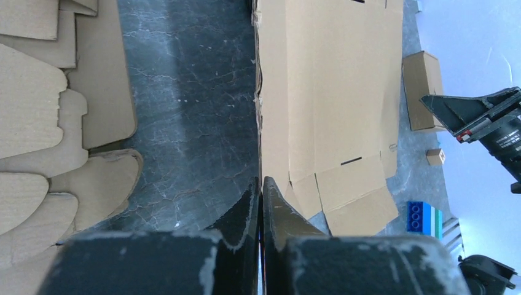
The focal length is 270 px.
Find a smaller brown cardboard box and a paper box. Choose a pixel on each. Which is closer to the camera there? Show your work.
Smaller brown cardboard box: at (422, 73), depth ~ 60.6 cm
Paper box: at (322, 107), depth ~ 37.9 cm
Depths: 37.9 < 60.6
Closer to the camera: paper box
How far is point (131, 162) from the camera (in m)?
0.221
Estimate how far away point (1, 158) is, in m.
0.177
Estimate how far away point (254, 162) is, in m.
0.338
